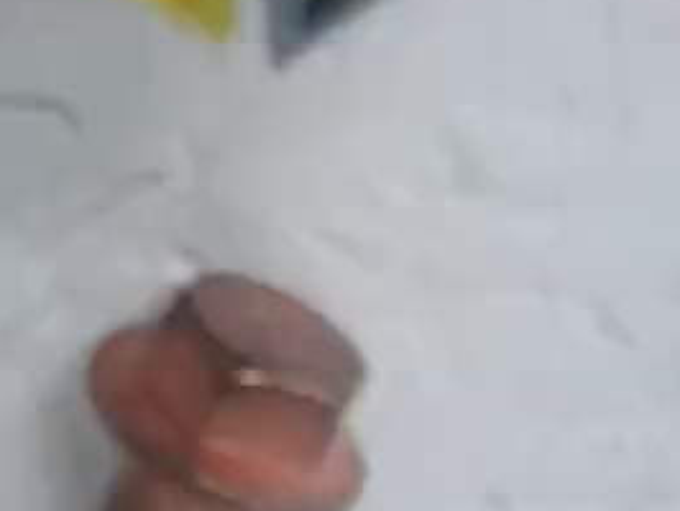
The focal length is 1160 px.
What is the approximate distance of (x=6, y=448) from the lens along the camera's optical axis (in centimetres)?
15.4

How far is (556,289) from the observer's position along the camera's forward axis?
0.16 metres

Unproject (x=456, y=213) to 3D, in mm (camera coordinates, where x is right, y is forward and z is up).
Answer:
(15, 155, 6)

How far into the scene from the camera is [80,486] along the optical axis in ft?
0.51

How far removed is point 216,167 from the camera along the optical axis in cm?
15.1

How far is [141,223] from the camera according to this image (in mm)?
152

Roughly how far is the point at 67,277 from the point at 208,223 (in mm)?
20

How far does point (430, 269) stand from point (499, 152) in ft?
0.06

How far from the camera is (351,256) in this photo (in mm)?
155

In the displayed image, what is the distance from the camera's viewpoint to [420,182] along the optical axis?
154 mm

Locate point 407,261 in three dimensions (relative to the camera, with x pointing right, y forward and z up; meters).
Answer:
(0.009, 0.156, -0.001)

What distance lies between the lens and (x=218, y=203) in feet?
0.50

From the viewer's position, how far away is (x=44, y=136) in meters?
0.15

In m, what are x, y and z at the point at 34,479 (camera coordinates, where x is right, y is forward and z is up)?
(-0.041, 0.155, -0.031)
